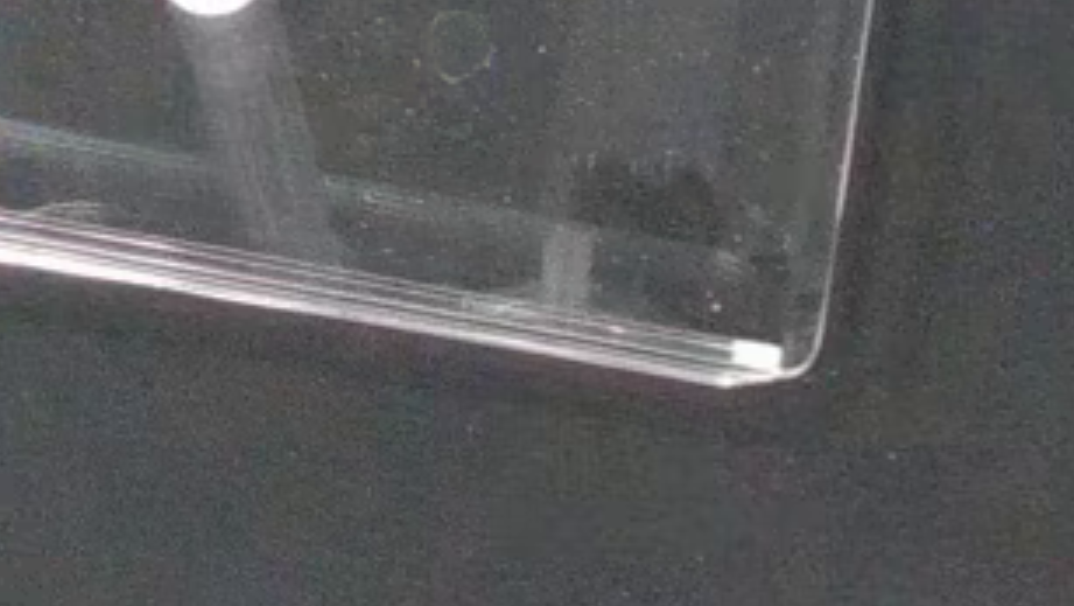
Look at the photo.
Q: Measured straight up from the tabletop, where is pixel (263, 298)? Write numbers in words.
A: Zero centimetres.
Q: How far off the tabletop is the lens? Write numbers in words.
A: Thirty centimetres.
